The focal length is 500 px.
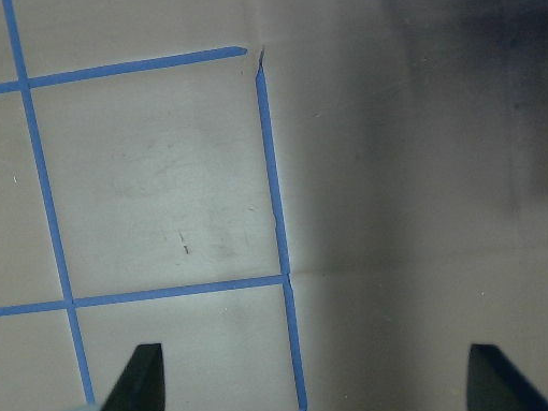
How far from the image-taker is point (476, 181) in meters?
0.50

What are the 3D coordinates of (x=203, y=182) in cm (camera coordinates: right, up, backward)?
(-7.3, 2.3, -51.5)

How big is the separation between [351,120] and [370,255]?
0.14m

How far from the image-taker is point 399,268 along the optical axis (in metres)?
0.52

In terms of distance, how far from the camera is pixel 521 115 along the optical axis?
488mm

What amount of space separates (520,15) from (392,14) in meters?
0.12

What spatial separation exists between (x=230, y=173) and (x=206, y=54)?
12.1 centimetres

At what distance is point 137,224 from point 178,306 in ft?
0.33

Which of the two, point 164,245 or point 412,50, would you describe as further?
point 164,245

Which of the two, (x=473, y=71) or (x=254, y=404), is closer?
(x=473, y=71)

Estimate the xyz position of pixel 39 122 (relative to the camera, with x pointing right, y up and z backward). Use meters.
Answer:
(-0.244, 0.086, -0.512)

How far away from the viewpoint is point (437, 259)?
51.8 centimetres

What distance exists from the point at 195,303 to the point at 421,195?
0.27 m

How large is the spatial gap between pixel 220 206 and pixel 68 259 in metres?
0.18

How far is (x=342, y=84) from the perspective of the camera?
19.30 inches

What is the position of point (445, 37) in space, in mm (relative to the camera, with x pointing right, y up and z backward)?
(165, 162, -477)

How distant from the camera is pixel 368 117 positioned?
495mm

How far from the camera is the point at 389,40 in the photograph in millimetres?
480

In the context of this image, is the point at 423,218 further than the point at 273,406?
No

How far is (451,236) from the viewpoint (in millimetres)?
513

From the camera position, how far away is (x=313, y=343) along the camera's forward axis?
543 mm
